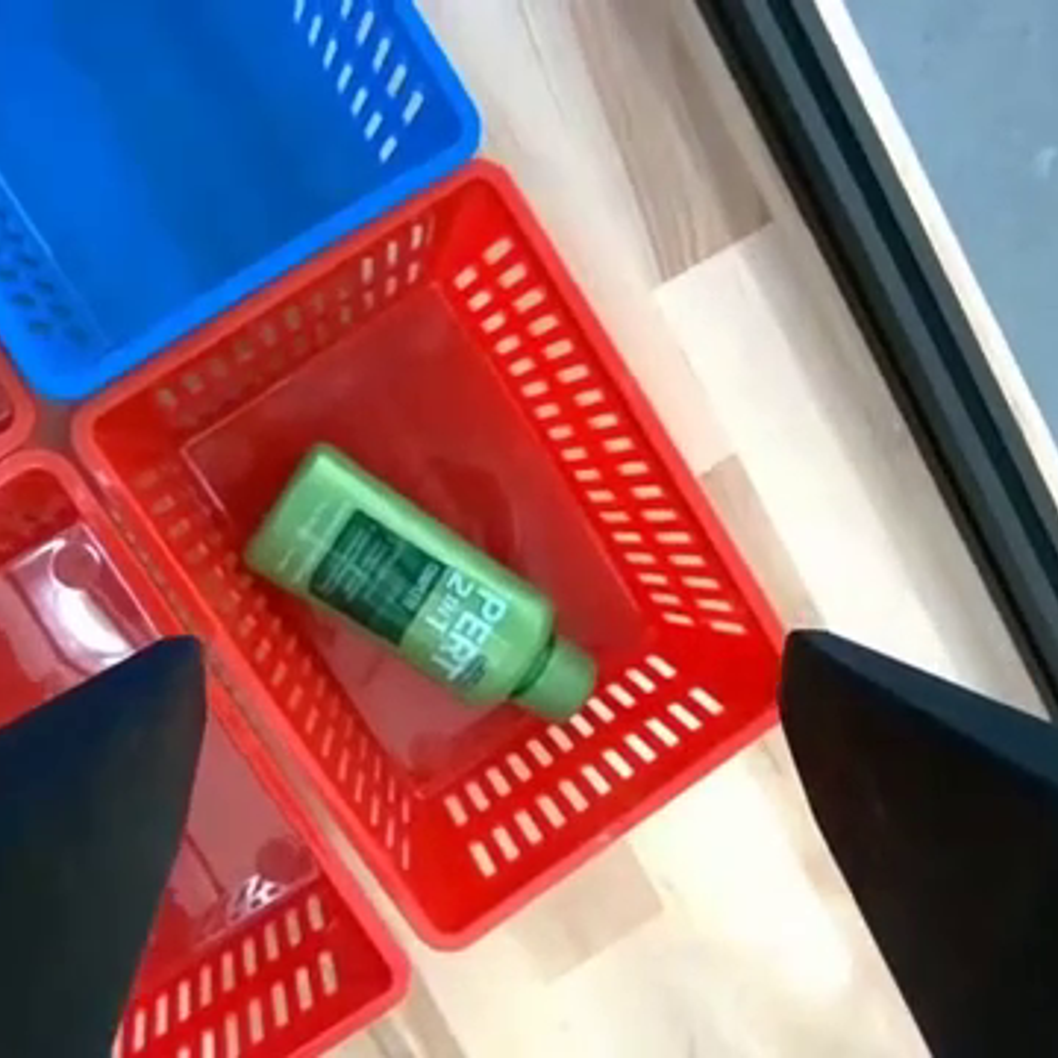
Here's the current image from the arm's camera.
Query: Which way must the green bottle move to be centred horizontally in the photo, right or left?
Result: Right
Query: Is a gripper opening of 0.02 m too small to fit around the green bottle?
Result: Yes
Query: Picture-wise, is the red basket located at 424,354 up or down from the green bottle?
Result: Up
